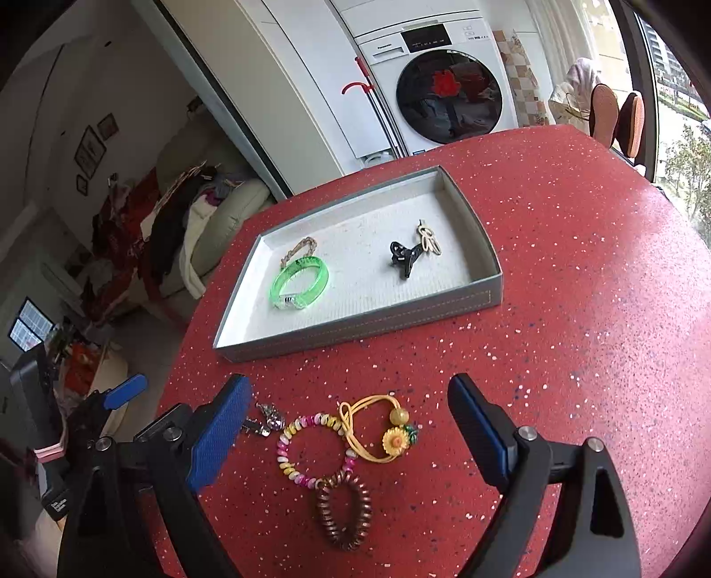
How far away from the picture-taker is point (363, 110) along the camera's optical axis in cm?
106.0

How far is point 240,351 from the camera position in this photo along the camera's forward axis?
0.268 meters

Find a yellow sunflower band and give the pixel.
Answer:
(393, 438)

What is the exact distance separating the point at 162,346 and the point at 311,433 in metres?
1.898

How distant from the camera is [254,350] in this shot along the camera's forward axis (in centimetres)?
26.5

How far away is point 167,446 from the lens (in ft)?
0.199

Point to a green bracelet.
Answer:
[300,280]

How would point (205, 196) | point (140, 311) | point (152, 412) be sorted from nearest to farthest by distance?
1. point (205, 196)
2. point (152, 412)
3. point (140, 311)

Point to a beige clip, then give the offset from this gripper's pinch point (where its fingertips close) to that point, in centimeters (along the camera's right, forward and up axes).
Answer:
(429, 238), offset (8.3, 13.9, 10.4)

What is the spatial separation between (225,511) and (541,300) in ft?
1.091

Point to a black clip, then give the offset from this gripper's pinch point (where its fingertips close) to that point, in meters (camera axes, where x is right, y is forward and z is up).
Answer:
(405, 258), offset (0.053, 0.125, 0.080)

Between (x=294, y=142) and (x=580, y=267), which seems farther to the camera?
(x=294, y=142)

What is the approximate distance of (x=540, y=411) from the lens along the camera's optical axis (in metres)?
0.136

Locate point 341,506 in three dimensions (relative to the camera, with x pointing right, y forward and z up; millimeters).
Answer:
(-4, 154, -143)

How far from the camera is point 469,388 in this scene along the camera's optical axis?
9.3cm

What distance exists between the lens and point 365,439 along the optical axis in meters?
0.182

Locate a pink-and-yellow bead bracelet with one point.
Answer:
(285, 458)

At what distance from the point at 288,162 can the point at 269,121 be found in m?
0.211

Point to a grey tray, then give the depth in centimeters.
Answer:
(356, 329), 22.8 centimeters

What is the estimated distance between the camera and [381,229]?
1.072 feet

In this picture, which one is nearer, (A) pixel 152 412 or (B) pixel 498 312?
(B) pixel 498 312

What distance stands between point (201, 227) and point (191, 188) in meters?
0.253

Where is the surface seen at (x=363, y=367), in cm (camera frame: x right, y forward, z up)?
(1.3, 22.3, -5.3)
